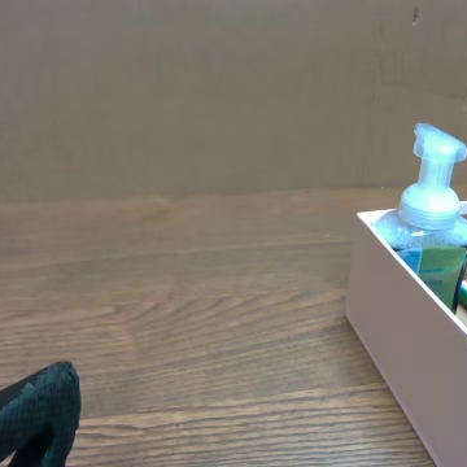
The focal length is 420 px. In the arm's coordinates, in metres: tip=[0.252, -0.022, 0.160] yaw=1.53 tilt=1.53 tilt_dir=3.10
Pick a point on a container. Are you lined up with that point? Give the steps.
Container: at (418, 344)
Going straight down, the gripper lands: below the image
Error right in the image ≈ 0.083 m
Error up in the image ≈ 0.127 m
Image right, in the arm's axes = (cos(yaw), sin(yaw)) = (cos(1.53), sin(1.53)) = (0.041, 0.999)
Image up, in the arm's axes = (-sin(yaw), cos(yaw)) = (-0.999, 0.041)
Move = error right × image right + error up × image up = 0.083 × (0.041, 0.999) + 0.127 × (-0.999, 0.041) = (-0.123, 0.088) m
New position = tip + move = (0.252, -0.022) + (-0.123, 0.088) = (0.129, 0.066) m
Distance to move = √((-0.123)² + 0.088²) = 0.151 m
Lined up (within 0.02 m)? 0.151 ≥ 0.02, so no
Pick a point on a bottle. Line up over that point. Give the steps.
Bottle: at (435, 214)
Going straight down, the gripper lands: below the image
Error right in the image ≈ 0.104 m
Error up in the image ≈ 0.200 m
Image right, in the arm's axes = (cos(yaw), sin(yaw)) = (cos(1.53), sin(1.53)) = (0.041, 0.999)
Image up, in the arm's axes = (-sin(yaw), cos(yaw)) = (-0.999, 0.041)
Move = error right × image right + error up × image up = 0.104 × (0.041, 0.999) + 0.200 × (-0.999, 0.041) = (-0.196, 0.112) m
New position = tip + move = (0.252, -0.022) + (-0.196, 0.112) = (0.056, 0.090) m
Distance to move = √((-0.196)² + 0.112²) = 0.226 m
Already lined up (within 0.02 m)? 0.226 ≥ 0.02, so no
